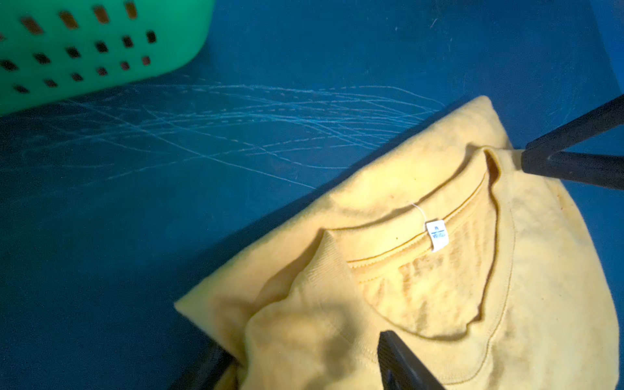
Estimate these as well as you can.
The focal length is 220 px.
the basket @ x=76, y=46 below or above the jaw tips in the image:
above
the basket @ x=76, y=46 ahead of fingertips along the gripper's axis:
2.0 centimetres
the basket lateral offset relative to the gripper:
left 7.4 centimetres
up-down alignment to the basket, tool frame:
up 9.8 centimetres
